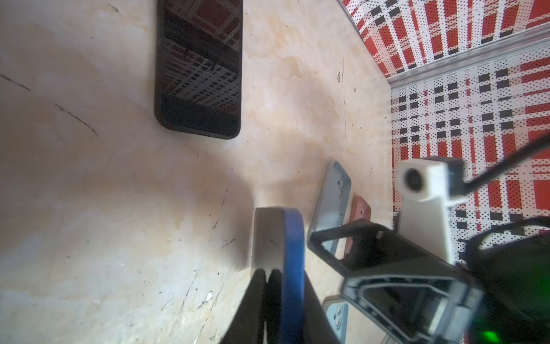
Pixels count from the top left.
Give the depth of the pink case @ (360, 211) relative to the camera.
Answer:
Roughly 41 cm from the viewpoint.
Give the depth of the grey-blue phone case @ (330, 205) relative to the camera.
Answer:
Roughly 33 cm from the viewpoint.
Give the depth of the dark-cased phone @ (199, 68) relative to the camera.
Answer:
Roughly 16 cm from the viewpoint.
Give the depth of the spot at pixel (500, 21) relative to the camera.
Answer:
Roughly 47 cm from the viewpoint.
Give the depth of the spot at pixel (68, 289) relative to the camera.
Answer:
Roughly 11 cm from the viewpoint.
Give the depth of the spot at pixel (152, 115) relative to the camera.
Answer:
Roughly 15 cm from the viewpoint.
